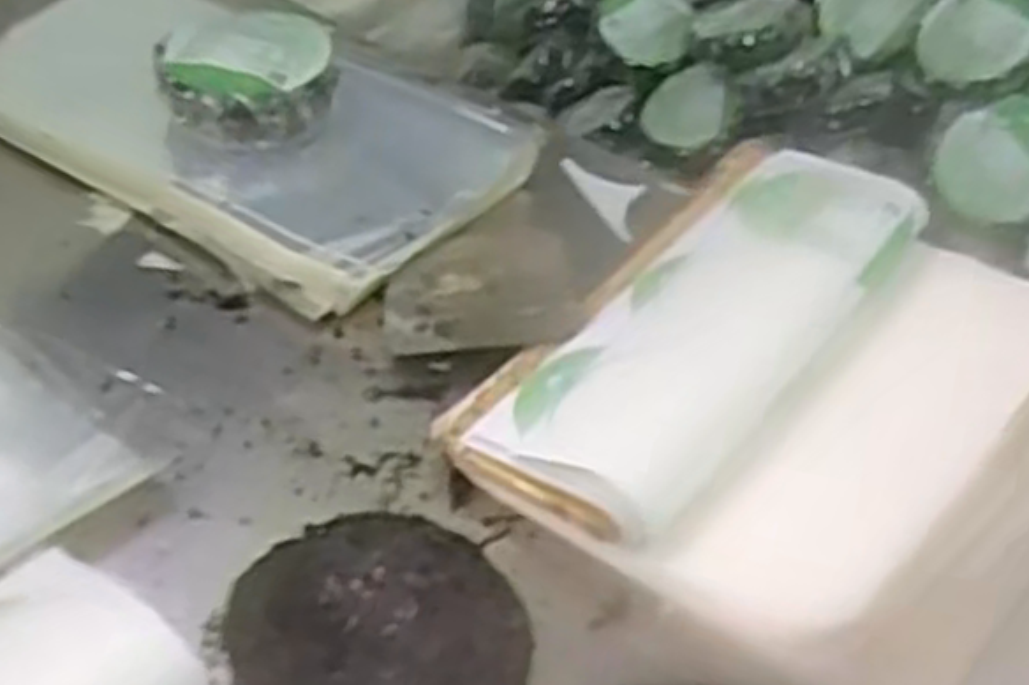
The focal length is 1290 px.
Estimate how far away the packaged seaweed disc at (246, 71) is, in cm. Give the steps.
Edges: (155, 72), (338, 72)
Actual span ≈ 17.2 cm
Span in the image = 338 - 155 = 183 px
Distance from the camera = focal length * actual span / span in the image = 1290 * 17.2 / 183 = 121.2 cm
